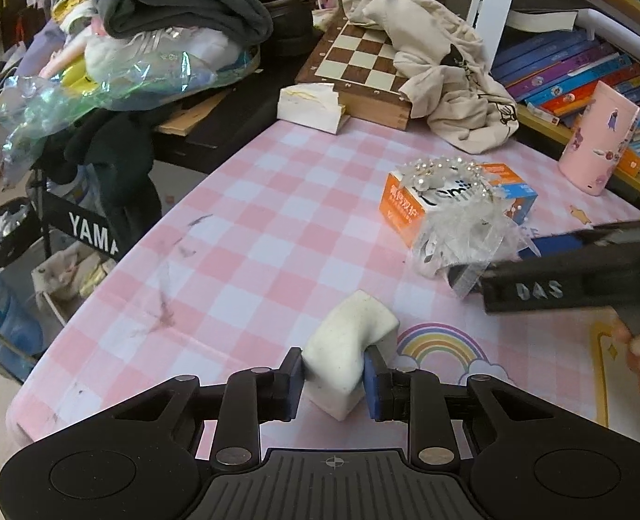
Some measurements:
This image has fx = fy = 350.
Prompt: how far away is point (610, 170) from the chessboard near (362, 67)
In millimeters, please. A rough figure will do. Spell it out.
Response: three hundred ninety-one millimetres

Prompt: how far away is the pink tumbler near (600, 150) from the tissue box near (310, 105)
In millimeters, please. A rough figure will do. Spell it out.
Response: four hundred ten millimetres

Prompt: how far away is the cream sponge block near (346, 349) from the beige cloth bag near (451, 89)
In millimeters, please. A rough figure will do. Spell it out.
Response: three hundred ninety-one millimetres

